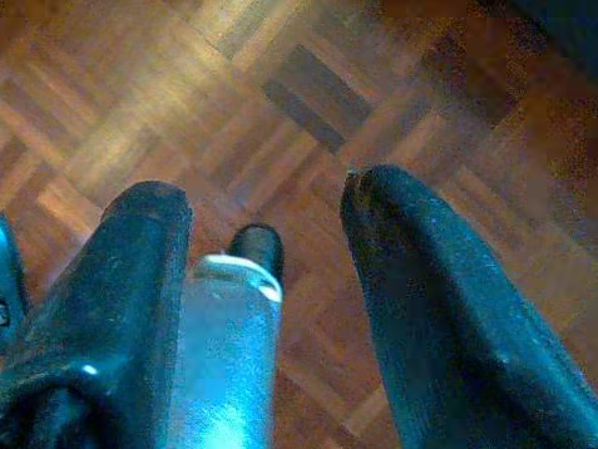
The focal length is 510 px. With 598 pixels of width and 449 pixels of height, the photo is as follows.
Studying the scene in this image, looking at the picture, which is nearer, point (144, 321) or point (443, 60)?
point (144, 321)

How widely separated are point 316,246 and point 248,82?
0.23 meters

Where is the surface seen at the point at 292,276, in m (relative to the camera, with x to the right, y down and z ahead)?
(-0.009, 0.070, 0.672)

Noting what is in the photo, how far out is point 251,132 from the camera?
0.65m

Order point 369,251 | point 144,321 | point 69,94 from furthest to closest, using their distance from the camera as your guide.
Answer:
point 69,94 > point 369,251 > point 144,321

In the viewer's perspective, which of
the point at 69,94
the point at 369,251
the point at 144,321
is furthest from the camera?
the point at 69,94

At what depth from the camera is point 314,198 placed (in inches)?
26.10

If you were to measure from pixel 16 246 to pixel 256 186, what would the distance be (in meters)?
0.33

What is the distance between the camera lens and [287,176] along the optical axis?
0.66 m

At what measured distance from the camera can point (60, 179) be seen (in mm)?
644

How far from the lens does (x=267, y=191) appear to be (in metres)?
0.66

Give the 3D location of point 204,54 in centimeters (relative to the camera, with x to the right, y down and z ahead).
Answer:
(-12.1, -21.6, 64.1)

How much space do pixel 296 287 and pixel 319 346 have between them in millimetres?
86

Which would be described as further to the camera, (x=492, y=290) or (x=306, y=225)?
(x=306, y=225)

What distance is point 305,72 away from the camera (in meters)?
0.65

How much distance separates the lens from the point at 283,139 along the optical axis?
2.147ft

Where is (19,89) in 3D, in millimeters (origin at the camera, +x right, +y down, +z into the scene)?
(-363, -175, 634)

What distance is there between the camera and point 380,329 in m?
0.09

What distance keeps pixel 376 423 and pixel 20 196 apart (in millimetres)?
566

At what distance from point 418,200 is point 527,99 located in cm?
65.7

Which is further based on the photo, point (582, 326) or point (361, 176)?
point (582, 326)

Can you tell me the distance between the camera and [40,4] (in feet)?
2.06

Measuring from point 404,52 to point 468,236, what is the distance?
0.63 metres
